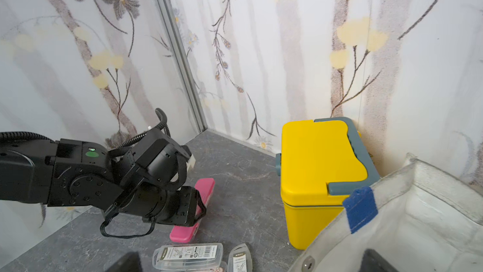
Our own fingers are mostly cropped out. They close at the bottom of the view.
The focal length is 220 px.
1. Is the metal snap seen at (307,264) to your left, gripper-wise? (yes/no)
no
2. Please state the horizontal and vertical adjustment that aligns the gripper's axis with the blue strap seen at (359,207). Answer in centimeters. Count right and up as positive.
[11.0, -6.3]
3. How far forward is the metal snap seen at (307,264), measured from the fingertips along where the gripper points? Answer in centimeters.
6.4
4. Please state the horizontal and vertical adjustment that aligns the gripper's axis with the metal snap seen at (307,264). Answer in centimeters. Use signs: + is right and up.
[5.2, -8.6]
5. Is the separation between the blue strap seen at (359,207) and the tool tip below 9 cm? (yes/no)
no
